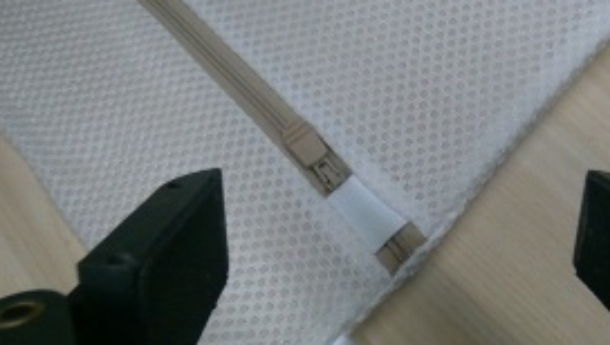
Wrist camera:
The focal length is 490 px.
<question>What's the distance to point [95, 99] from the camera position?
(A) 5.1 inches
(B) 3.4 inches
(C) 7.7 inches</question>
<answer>(C) 7.7 inches</answer>
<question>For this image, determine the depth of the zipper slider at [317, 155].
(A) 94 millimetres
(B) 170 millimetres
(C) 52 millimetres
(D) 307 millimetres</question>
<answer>(B) 170 millimetres</answer>
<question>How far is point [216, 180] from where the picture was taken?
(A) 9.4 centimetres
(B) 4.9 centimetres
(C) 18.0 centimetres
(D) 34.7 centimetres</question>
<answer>(A) 9.4 centimetres</answer>
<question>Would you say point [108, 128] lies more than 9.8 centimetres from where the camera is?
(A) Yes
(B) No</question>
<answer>(A) Yes</answer>
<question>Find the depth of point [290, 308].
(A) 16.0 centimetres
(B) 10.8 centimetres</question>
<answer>(A) 16.0 centimetres</answer>
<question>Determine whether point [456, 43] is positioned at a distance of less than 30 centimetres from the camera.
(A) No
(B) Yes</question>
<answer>(B) Yes</answer>
